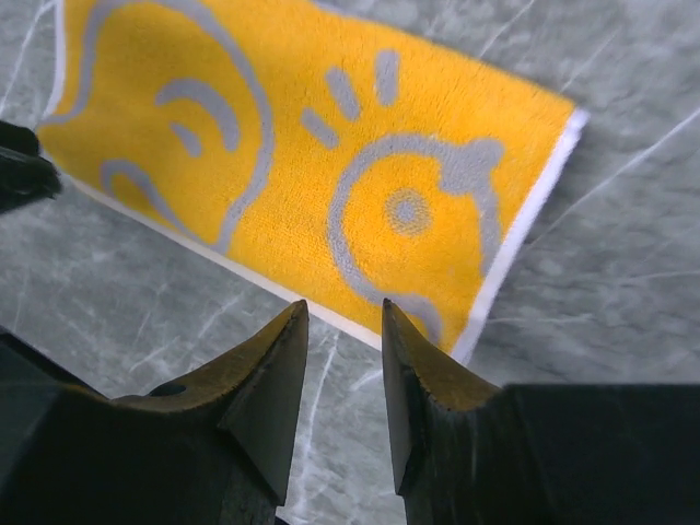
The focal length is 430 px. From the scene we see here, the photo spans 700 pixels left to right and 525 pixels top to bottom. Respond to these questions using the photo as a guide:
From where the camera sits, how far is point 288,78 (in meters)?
0.19

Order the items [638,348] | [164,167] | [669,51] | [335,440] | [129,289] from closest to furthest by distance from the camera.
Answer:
[669,51] < [638,348] < [164,167] < [335,440] < [129,289]

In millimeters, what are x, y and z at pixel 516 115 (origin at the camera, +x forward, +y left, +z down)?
(161, -60, -54)

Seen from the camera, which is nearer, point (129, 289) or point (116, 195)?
point (116, 195)

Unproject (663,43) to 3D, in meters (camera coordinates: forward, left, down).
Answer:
(0.158, -0.113, -0.081)

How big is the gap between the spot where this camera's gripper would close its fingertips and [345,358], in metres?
0.08

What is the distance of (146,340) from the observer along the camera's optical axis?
269 millimetres

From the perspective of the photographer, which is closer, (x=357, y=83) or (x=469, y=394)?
(x=469, y=394)

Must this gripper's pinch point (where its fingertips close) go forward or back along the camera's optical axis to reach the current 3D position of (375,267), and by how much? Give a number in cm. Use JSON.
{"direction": "forward", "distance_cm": 4.2}

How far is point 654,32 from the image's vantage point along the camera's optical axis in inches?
6.24

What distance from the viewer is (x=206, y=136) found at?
0.21 metres

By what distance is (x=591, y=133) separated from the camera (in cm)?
17.1

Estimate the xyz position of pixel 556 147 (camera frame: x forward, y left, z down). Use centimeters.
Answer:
(15.7, -7.2, -4.1)

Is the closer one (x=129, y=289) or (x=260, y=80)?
(x=260, y=80)

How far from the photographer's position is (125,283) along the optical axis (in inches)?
10.49

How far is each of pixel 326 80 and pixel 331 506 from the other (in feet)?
0.74

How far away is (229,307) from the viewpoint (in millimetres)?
243

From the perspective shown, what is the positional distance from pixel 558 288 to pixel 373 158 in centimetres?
9.7

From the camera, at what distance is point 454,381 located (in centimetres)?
8.1

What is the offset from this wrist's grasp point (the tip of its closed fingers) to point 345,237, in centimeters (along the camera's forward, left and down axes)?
(4.6, 0.1, -2.9)

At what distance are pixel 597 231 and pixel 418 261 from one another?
0.245 ft

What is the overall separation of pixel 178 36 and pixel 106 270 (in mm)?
152

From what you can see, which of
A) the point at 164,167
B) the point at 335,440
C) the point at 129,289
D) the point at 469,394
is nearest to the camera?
the point at 469,394

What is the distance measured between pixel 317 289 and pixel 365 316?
0.088ft

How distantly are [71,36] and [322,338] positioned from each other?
20.0cm

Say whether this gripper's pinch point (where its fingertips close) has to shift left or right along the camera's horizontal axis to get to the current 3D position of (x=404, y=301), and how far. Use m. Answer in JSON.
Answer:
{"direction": "right", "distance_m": 0.025}

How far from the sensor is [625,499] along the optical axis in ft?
0.10
